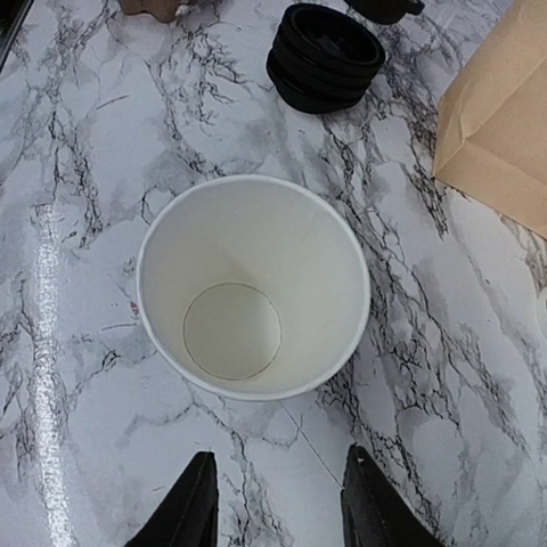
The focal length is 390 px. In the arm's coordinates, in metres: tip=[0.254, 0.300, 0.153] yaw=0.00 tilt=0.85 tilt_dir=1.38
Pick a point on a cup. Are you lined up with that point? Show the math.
Cup: pixel (254, 278)
Where the gripper would land, going straight down: (230, 440)
Gap right in the image ≈ 0.011 m
Gap up in the image ≈ 0.095 m
Image right, in the arm's axes = (cos(yaw), sin(yaw)) = (cos(0.00), sin(0.00)) = (1.000, 0.000)
Image up, in the arm's axes = (-sin(yaw), cos(yaw)) = (0.000, 1.000)
Move = gap right · image right + gap up · image up = 0.011 · (1.000, 0.000) + 0.095 · (0.000, 1.000) = (0.011, 0.095) m
Goal = tip + move = (0.254, 0.300) + (0.011, 0.095) = (0.265, 0.395) m
Length of the move = √(0.011² + 0.095²) = 0.096 m
Lined up (within 0.02 m)? 0.096 ≥ 0.02, so no
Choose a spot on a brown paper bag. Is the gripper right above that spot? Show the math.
Brown paper bag: pixel (545, 116)
Where the gripper would land, going straight down: (230, 440)
Gap right in the image ≈ 0.199 m
Gap up in the image ≈ 0.193 m
Image right, in the arm's axes = (cos(yaw), sin(yaw)) = (cos(0.00), sin(0.00)) = (1.000, 0.000)
Image up, in the arm's axes = (-sin(yaw), cos(yaw)) = (0.000, 1.000)
Move = gap right · image right + gap up · image up = 0.199 · (1.000, 0.000) + 0.193 · (0.000, 1.000) = (0.199, 0.193) m
Goal = tip + move = (0.254, 0.300) + (0.199, 0.193) = (0.453, 0.493) m
Length of the move = √(0.199² + 0.193²) = 0.277 m
Lined up (within 0.02 m)? 0.277 ≥ 0.02, so no
